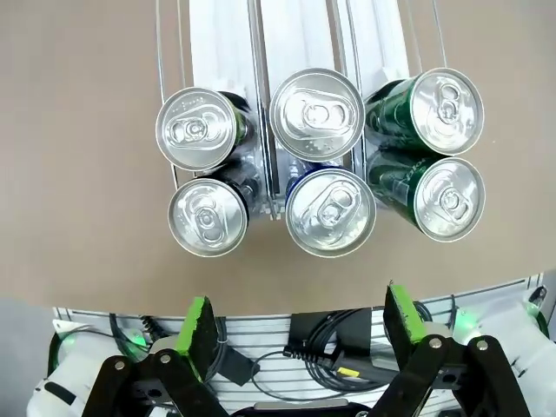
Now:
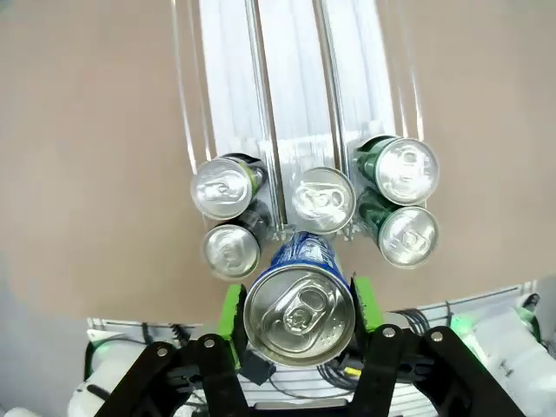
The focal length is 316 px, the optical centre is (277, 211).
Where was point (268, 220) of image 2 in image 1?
[257, 186]
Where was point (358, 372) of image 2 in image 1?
[353, 373]
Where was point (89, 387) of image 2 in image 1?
[47, 386]
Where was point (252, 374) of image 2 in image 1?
[232, 374]
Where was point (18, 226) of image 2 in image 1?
out of view
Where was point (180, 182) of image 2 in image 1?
[150, 140]
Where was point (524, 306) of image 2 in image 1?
[530, 300]
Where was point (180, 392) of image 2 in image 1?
on the gripper
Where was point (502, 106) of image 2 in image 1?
[524, 73]
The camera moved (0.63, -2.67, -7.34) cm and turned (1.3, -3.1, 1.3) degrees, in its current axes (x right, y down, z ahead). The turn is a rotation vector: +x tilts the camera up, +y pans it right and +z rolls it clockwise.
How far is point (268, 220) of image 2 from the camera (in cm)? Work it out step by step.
Match in image 1: (257, 186)
Lens distortion: small
Without the rotation = (257, 186) rotated by (-1.3, 3.1, -1.3) degrees = (274, 194)
Shift in y = 194 - 220 = -26 px
Pixels from centre = 194 - 211 = -17 px
Depth = (focal length * move down - pixels from centre * move ahead) / shift = (316 * (-2.67) - (-17) * (-7.34)) / (-26) = (-843.72 - 124.78) / (-26) = -968.5 / (-26) = 37.2 cm
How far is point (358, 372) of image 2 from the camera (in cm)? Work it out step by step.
Match in image 1: (353, 373)
Lens distortion: too large to triangulate
Depth ~ 54.5 cm
